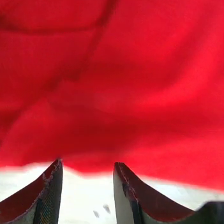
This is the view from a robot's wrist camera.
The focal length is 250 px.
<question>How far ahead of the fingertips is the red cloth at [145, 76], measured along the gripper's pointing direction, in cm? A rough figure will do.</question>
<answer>About 4 centimeters.</answer>
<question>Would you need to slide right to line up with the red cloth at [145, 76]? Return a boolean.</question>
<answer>True</answer>
